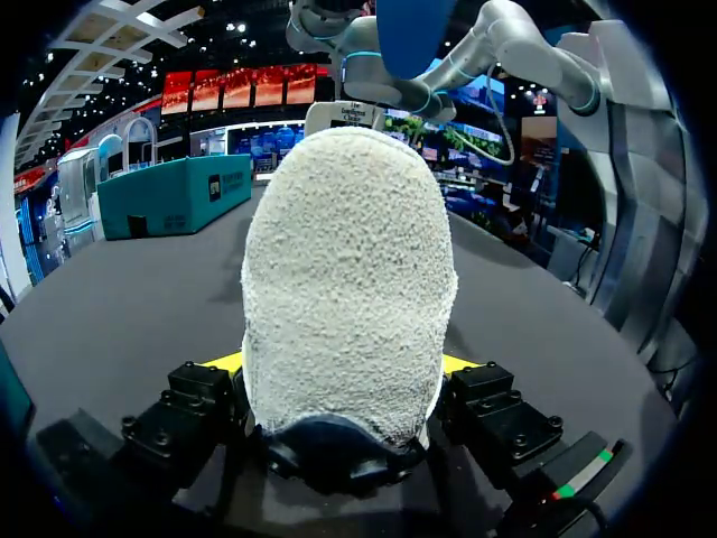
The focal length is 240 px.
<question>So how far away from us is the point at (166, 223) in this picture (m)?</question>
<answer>0.344</answer>
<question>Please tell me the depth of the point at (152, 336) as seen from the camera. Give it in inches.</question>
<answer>5.5</answer>
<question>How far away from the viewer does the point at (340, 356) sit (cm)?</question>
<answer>5.2</answer>
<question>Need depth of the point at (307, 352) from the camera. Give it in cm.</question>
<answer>5.3</answer>
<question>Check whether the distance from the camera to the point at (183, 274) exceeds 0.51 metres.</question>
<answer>No.</answer>
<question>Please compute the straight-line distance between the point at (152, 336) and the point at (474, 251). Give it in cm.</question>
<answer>43.5</answer>
